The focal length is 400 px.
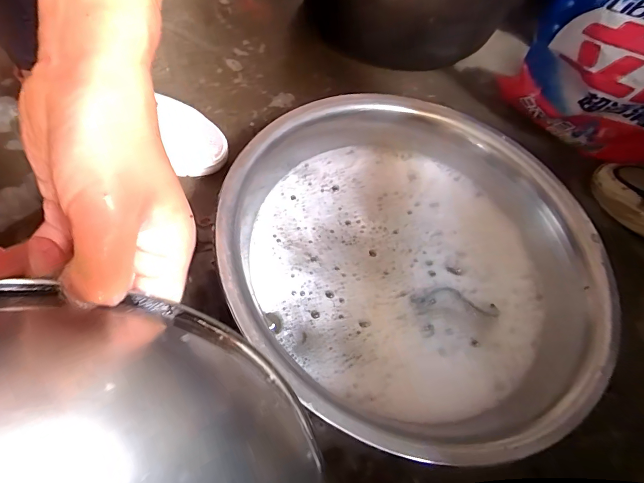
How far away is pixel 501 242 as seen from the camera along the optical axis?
44.5 centimetres

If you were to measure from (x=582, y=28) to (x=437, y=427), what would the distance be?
0.49 meters

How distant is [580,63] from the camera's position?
52.8cm

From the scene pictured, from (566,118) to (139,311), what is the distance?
611mm

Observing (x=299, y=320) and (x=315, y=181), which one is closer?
(x=299, y=320)

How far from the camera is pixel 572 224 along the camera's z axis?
41.4 centimetres

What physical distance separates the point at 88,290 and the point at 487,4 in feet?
2.03

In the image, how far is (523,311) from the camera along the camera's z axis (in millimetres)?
403

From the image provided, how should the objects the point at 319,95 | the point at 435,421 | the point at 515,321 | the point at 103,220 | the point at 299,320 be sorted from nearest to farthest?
the point at 103,220 < the point at 435,421 < the point at 299,320 < the point at 515,321 < the point at 319,95

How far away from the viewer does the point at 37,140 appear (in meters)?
0.16

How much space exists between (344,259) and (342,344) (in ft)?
0.27

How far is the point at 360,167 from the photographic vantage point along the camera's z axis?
45.4 cm

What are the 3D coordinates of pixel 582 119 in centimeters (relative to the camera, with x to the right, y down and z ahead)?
(34.1, -16.2, 57.1)

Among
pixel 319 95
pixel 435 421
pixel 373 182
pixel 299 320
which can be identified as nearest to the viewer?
pixel 435 421

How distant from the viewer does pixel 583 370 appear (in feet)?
1.10

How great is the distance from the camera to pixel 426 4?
1.795 ft

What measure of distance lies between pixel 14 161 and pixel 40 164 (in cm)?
33.8

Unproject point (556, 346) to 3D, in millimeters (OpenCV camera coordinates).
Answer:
(203, 92, 371)

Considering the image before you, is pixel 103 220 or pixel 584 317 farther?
pixel 584 317

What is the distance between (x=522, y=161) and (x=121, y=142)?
1.352 feet

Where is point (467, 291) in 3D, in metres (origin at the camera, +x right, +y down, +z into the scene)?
(0.136, 0.048, 0.395)

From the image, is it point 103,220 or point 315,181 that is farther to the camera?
point 315,181

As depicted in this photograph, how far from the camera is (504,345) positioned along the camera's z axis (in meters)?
0.38
